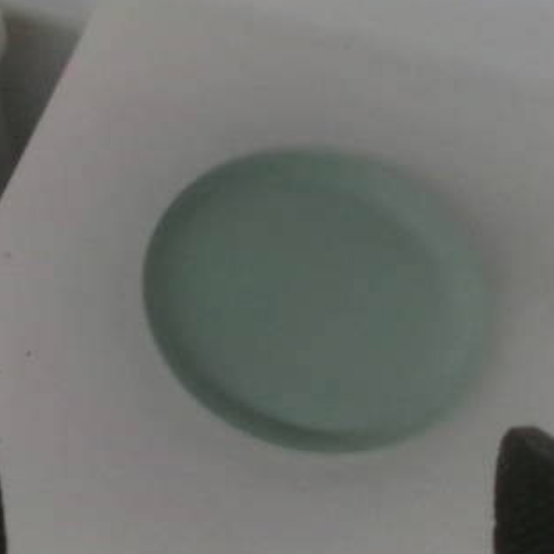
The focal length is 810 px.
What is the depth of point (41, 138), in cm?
49.1
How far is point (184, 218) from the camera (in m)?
0.456
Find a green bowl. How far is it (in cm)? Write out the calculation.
Position in the image: (318, 306)
Edge pixels: (145, 271), (487, 328)
Apparent size = sqrt((487 - 145)**2 + (328 - 271)**2) = 347 px
Actual size ~ 18.8 cm
Depth = focal length * actual size / apparent size = 810 * 18.8 / 347 = 43.9 cm
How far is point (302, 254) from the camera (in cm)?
46.3
